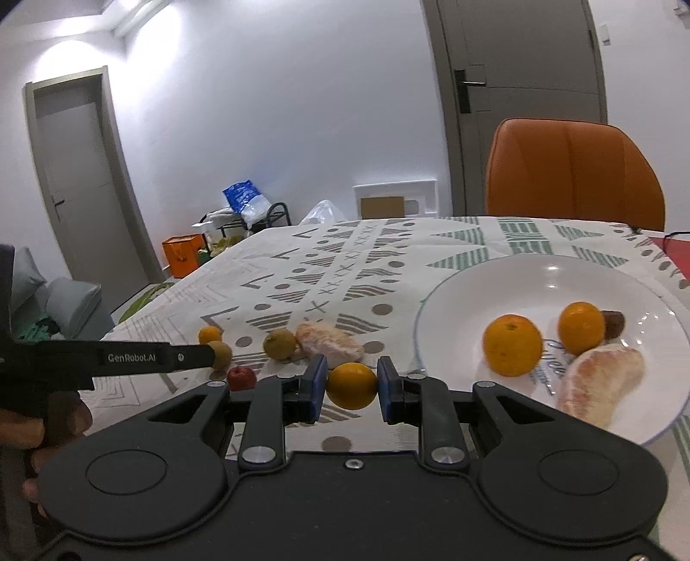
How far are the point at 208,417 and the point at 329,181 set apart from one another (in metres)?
1.848

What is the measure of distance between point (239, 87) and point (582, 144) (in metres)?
1.894

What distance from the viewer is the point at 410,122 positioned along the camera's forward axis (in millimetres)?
1494

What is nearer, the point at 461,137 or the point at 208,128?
the point at 461,137

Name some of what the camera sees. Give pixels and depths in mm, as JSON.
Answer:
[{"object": "orange fruit", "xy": [352, 385], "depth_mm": 116}, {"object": "peeled segment", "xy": [600, 384], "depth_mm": 146}, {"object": "small dark fruit", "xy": [615, 323], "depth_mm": 182}, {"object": "white plate", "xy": [453, 294], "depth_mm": 247}, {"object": "small red fruit", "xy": [242, 376], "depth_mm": 228}]

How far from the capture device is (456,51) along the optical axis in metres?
1.213

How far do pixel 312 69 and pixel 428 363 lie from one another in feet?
5.977

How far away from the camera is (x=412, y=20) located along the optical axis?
1193 millimetres

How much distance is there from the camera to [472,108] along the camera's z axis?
1.345m

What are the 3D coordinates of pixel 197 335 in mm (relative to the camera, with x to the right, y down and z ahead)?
(-164, 52, 307)

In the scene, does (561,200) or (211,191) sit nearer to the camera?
(561,200)

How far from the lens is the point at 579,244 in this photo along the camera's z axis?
0.336 metres

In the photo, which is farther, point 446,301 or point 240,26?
point 240,26

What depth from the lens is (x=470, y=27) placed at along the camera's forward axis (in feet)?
3.675

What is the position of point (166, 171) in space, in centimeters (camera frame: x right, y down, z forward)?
(-150.8, -91.4, 214.8)

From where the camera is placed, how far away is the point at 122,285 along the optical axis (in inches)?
87.50

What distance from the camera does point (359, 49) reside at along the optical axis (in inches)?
53.55

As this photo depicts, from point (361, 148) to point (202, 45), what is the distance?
1380 mm
